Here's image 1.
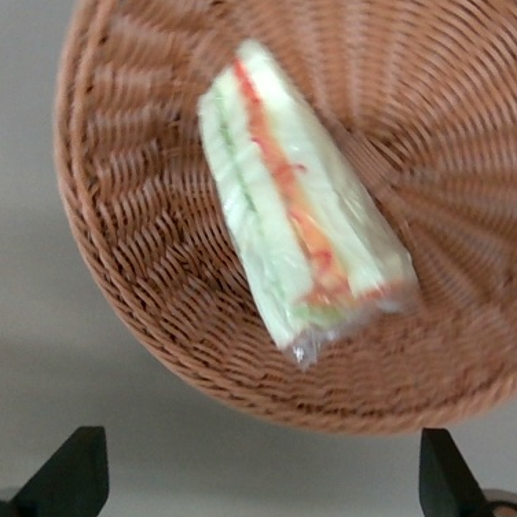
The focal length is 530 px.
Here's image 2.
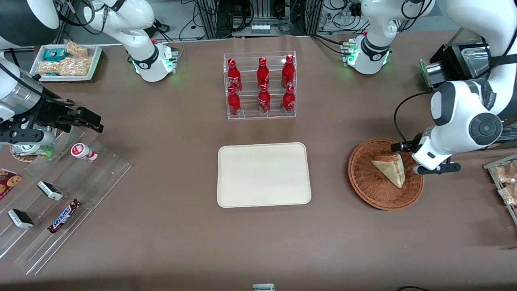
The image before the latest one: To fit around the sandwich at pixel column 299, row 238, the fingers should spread 0.058 meters.
